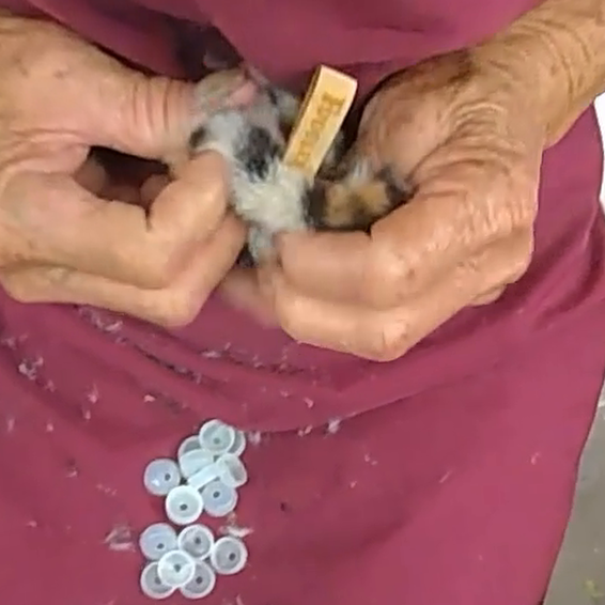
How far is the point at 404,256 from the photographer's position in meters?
0.196

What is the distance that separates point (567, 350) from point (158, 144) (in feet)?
0.683

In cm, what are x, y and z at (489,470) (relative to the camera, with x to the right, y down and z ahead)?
(8.3, 7.6, 31.2)

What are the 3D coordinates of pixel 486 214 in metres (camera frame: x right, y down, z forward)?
(0.051, -0.022, 0.206)

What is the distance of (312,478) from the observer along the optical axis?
0.322 metres

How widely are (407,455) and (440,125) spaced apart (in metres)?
0.146

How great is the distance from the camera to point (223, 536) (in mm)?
326

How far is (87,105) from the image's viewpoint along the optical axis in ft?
0.726

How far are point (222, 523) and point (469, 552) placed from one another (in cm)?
11.4

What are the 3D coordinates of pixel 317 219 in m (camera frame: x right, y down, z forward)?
(0.005, -0.021, 0.212)

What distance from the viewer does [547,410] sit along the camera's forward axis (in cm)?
32.7

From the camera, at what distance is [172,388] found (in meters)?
0.329

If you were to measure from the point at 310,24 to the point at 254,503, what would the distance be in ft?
0.698

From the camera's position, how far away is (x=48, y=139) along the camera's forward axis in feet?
0.729

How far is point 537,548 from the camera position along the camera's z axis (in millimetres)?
329

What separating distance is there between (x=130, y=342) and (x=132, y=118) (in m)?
0.122

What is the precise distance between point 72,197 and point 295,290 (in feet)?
0.215

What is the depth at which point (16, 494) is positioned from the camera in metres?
0.302
